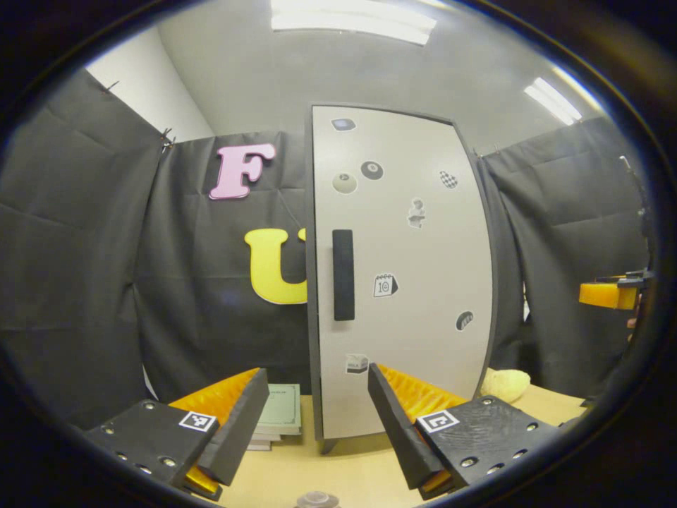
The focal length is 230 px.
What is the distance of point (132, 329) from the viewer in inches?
23.95

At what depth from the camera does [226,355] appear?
0.77 meters

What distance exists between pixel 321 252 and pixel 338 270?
0.05 metres

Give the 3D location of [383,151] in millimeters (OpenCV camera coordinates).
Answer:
(104, -253, 441)

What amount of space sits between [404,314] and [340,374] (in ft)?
0.57

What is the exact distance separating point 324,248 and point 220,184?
83.7 cm

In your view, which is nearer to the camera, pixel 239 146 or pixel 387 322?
pixel 387 322

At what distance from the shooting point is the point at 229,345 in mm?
777

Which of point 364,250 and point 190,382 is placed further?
point 190,382

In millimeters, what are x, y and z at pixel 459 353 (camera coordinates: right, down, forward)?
(266, 239, 390)

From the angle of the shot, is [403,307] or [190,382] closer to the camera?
[403,307]

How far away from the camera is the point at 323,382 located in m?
0.36

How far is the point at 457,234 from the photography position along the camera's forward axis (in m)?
0.42

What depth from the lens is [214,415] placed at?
2.61 inches

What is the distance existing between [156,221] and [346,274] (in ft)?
3.16

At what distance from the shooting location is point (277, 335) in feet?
2.66

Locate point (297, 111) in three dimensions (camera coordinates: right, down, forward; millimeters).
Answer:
(-407, -1815, 2031)

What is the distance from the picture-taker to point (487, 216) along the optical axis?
43.3 cm

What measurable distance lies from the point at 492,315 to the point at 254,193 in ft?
3.36

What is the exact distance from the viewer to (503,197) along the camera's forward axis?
89.4 cm

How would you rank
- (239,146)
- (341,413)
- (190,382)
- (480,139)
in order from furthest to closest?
(480,139), (239,146), (190,382), (341,413)

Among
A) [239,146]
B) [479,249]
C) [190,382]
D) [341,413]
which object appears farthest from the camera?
[239,146]

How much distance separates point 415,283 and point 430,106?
96.62 inches
